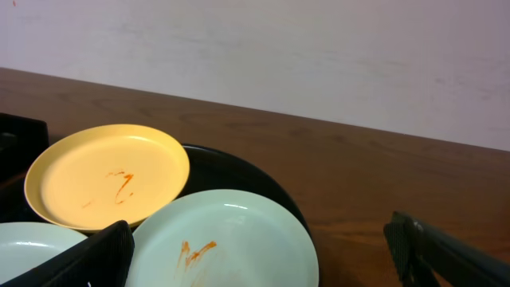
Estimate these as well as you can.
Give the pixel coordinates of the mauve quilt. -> Mauve quilt not visible.
Where in the image can you see a yellow plate? -> (x=107, y=175)
